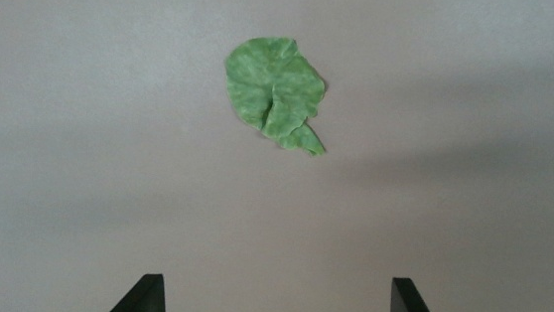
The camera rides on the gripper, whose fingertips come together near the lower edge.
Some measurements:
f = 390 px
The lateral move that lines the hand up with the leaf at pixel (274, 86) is 21 mm to the left.
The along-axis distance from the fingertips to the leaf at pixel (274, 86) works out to 263 mm.
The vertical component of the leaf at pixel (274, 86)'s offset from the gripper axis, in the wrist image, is 109 mm up.
